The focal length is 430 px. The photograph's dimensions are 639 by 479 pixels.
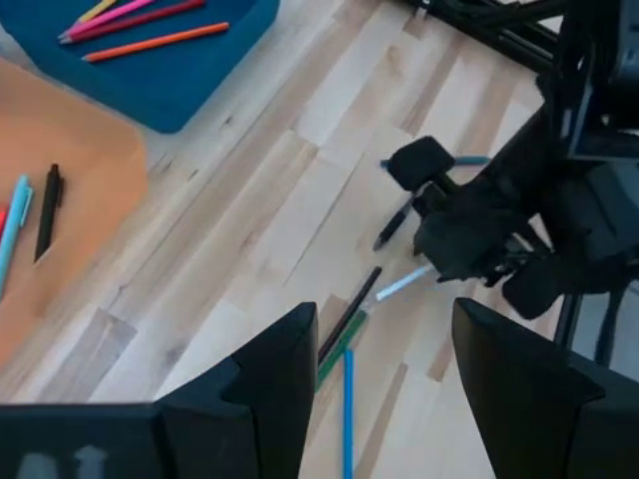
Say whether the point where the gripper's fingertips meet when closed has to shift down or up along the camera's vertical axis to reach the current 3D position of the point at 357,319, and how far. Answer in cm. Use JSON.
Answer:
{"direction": "down", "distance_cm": 5.8}

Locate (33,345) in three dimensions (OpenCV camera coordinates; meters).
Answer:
(-0.235, 0.087, 0.365)

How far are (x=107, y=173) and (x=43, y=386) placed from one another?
20.0 cm

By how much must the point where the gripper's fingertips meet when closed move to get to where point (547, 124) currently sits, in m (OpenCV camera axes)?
(0.130, -0.094, 0.159)

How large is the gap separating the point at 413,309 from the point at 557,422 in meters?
0.38

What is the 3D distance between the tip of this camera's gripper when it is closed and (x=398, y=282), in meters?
0.34

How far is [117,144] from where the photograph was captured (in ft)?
1.36

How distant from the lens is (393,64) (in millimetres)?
565

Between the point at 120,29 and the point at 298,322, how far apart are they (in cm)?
53.9

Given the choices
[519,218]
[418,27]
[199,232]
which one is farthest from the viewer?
[418,27]

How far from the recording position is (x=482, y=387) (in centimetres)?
8.5

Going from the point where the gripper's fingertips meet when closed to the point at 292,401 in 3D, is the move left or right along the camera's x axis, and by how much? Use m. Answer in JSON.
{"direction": "left", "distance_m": 0.021}

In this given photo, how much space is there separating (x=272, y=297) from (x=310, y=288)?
0.126 feet

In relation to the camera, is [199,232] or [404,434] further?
[199,232]

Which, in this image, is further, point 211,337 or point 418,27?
point 418,27

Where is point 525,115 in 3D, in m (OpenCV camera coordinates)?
(0.280, -0.169, 0.569)

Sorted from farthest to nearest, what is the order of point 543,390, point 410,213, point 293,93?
point 293,93, point 410,213, point 543,390

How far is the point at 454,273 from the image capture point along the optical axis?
1.071ft

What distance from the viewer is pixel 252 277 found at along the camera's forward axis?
0.42m

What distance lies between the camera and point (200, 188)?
0.45 metres

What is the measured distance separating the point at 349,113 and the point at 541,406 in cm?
48.9

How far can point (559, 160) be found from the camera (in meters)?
0.27

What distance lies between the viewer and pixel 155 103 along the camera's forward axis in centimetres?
41.7

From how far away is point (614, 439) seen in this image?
0.158 feet

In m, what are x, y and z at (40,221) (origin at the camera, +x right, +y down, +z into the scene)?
(-0.249, -0.016, 0.399)

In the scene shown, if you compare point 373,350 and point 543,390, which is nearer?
point 543,390

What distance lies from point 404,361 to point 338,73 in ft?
1.17
